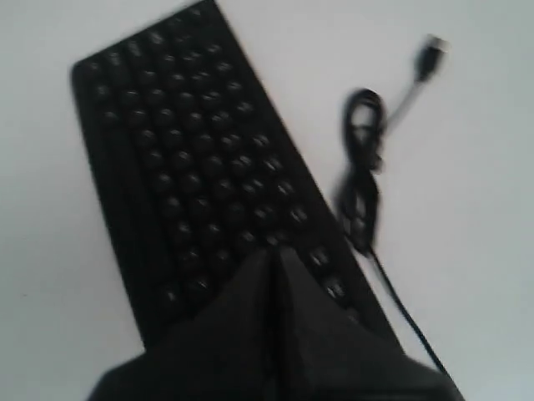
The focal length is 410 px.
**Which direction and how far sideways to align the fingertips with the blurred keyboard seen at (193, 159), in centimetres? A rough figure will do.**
left by 5

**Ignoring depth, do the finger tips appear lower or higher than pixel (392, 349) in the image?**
higher

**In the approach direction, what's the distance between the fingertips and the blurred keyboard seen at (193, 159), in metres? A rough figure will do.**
0.18

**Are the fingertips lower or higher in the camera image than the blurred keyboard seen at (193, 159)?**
lower

